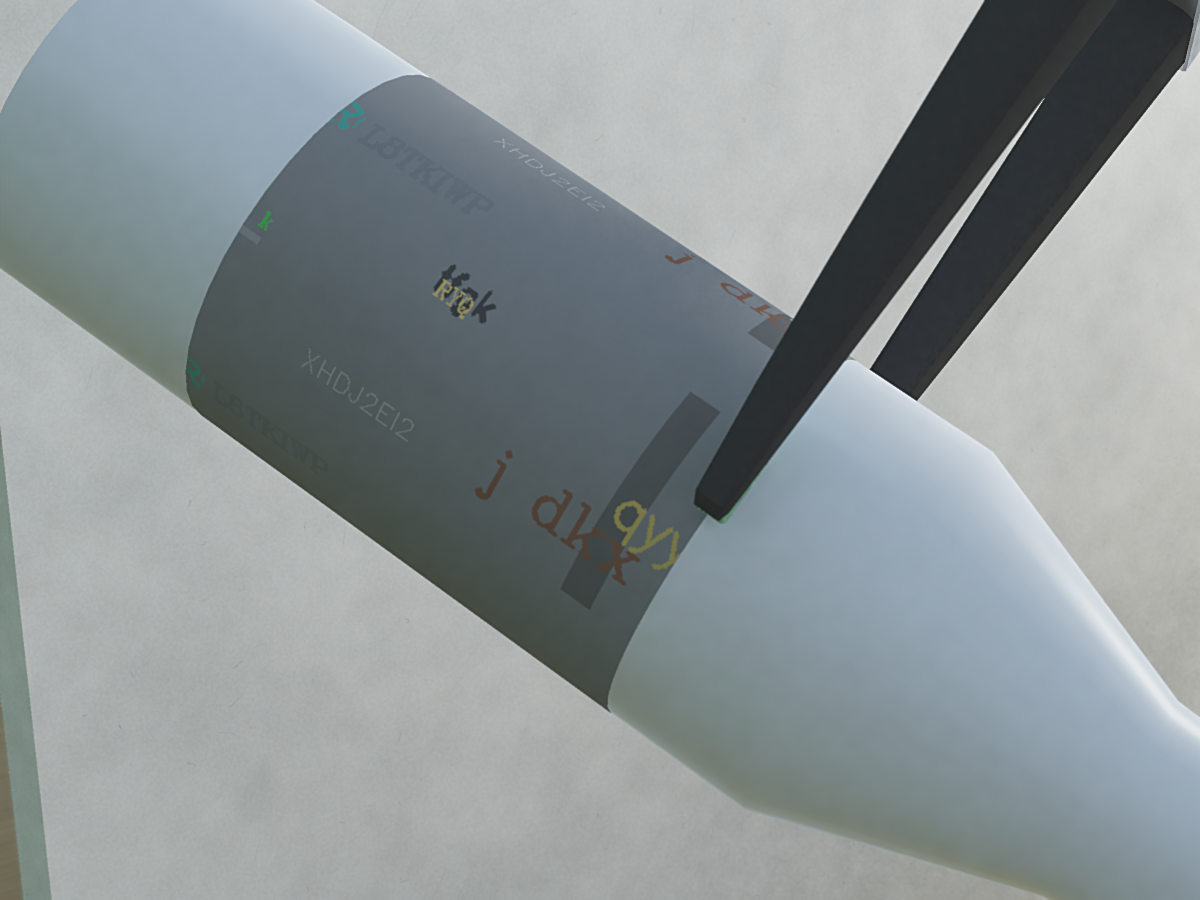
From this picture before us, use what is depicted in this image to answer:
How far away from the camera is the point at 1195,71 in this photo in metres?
0.820

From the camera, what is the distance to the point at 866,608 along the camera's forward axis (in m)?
0.292

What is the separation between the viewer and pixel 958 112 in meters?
0.277

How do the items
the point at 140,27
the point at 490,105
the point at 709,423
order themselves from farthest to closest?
the point at 490,105 → the point at 140,27 → the point at 709,423

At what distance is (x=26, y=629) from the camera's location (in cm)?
58.8

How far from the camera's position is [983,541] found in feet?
0.981

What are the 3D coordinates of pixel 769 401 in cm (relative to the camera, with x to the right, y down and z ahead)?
(2.1, -0.6, 28.4)

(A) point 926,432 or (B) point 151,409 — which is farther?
(B) point 151,409

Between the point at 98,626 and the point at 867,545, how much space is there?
0.349 meters

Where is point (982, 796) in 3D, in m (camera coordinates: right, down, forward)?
(0.049, 0.044, 0.297)

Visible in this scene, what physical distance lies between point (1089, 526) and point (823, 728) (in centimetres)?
55.8

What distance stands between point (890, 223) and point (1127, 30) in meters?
0.100

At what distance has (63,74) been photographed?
321mm

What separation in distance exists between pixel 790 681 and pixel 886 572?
1.8 centimetres

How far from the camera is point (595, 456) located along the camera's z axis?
0.300 metres

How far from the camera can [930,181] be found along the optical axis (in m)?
0.278

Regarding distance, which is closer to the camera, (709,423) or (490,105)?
(709,423)

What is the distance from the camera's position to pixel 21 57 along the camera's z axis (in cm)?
55.8

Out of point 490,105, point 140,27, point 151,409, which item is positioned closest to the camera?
point 140,27

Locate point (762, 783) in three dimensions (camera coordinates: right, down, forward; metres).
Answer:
(0.021, 0.044, 0.304)

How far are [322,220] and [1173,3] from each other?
14.0cm

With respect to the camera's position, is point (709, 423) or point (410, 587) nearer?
point (709, 423)
